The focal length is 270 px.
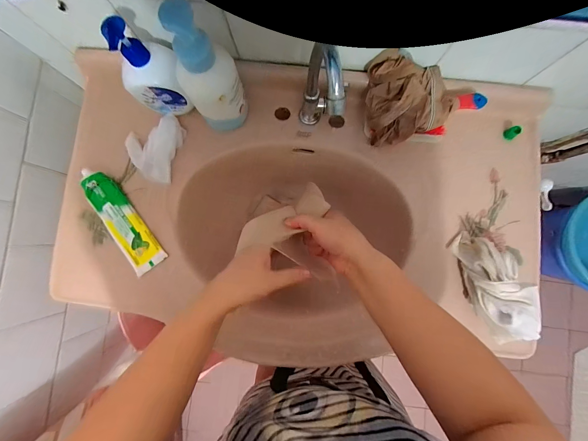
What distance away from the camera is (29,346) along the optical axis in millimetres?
524

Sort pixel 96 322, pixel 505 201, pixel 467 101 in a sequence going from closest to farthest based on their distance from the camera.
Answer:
pixel 467 101
pixel 505 201
pixel 96 322

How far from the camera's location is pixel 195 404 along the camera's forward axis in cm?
111.4

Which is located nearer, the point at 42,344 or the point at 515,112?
the point at 515,112

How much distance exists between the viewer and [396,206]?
0.448 m

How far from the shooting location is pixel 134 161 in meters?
0.449

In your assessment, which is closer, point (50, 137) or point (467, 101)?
point (467, 101)

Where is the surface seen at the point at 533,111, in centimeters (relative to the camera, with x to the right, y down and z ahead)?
(39.2, -17.9, 44.1)

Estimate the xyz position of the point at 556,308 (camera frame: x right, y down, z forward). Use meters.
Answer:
(1.090, 0.364, 1.116)

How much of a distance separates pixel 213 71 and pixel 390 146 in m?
0.288

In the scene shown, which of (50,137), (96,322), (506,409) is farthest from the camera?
(96,322)

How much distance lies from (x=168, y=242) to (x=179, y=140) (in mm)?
177

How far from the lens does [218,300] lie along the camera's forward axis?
0.996ft

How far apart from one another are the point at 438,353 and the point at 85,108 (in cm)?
66.3

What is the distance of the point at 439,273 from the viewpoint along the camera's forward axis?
1.422 feet

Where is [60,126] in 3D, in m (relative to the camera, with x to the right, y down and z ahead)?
(-0.464, -0.188, 0.535)

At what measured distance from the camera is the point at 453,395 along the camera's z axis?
0.850 feet

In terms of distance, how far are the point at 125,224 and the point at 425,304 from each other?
18.05 inches

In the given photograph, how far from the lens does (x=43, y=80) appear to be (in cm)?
50.0

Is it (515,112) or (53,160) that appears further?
(53,160)

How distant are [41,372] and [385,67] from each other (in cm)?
86.6

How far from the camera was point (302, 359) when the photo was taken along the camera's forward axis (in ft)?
1.405

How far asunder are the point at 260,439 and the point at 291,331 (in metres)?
0.183
